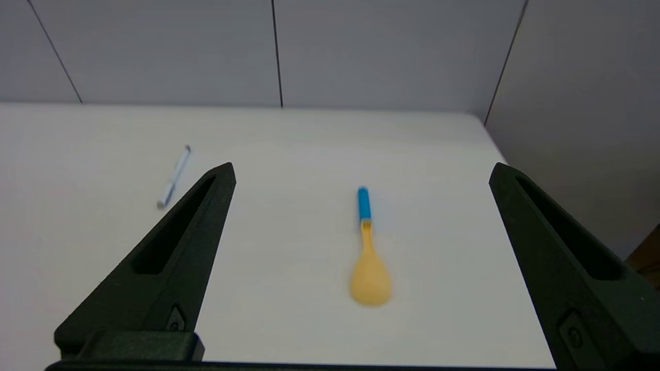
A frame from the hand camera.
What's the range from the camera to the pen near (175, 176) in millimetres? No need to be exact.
494 mm.
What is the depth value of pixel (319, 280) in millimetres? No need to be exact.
358 mm.
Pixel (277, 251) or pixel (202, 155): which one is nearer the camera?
Pixel (277, 251).
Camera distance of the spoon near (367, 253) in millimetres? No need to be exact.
380 mm.
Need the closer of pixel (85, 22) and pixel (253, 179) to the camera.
Pixel (253, 179).
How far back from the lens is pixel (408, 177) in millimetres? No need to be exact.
493 mm.
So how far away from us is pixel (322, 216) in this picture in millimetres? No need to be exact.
432 mm.
